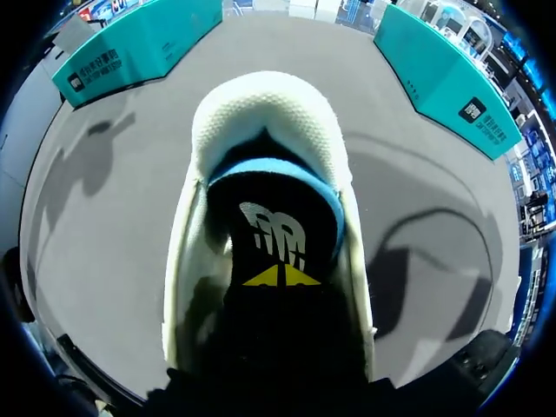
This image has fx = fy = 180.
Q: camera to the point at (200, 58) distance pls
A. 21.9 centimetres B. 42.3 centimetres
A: A
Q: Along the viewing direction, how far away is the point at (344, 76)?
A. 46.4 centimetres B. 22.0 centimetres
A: B
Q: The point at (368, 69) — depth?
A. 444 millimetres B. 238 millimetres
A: B
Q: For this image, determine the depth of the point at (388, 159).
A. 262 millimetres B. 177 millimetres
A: B
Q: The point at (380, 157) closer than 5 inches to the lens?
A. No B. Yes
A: A
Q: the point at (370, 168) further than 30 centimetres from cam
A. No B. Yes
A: A
